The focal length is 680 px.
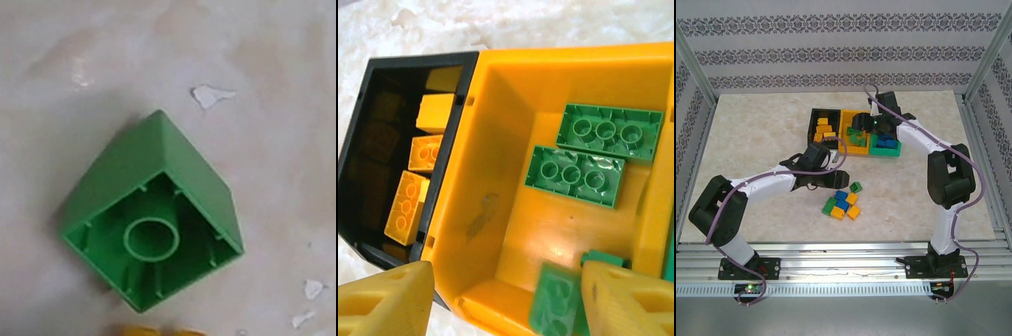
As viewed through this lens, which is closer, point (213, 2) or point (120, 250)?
point (120, 250)

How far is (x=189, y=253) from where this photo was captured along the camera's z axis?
0.169 meters

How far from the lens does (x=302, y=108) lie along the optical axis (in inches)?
8.67

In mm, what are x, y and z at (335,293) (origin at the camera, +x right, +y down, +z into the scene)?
(54, 41, 228)

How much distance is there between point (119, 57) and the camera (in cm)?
18.0

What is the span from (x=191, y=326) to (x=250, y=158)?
53 mm

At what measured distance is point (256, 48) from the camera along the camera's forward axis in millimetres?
209

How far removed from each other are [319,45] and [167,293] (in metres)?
0.104

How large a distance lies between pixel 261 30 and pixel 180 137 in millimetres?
52

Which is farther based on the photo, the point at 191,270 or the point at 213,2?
the point at 213,2

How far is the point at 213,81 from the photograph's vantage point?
0.199 m

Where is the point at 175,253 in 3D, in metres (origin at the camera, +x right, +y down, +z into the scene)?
(0.002, 0.021, 0.171)

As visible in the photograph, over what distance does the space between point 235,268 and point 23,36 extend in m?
0.092

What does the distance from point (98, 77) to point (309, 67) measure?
0.259ft

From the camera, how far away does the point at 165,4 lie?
18.9cm

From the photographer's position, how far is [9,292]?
160 millimetres

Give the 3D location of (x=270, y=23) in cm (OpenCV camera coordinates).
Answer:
(3.1, -4.5, 21.2)

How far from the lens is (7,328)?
0.524 feet

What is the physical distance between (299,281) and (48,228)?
9.0cm

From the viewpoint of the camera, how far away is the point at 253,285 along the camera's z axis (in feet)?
0.679
